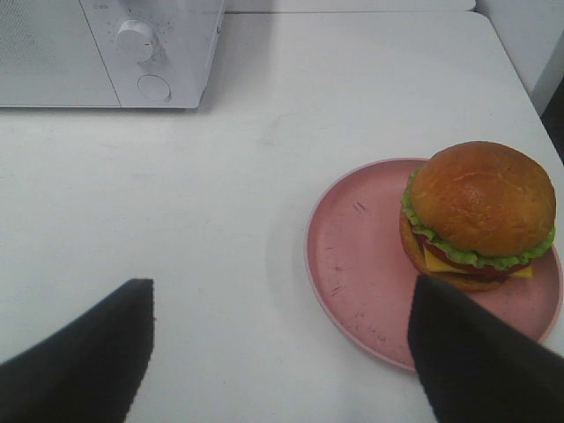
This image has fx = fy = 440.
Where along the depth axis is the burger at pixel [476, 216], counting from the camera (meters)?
The burger at pixel [476, 216] appears at a camera distance of 0.315 metres.
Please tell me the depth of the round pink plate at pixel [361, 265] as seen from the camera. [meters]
From the viewpoint of this photo, the round pink plate at pixel [361, 265] is 0.395 metres away.
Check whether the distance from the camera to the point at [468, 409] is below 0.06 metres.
nope
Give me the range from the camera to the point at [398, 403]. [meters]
Judging by eye, the point at [398, 403] is 0.325 metres from the camera.
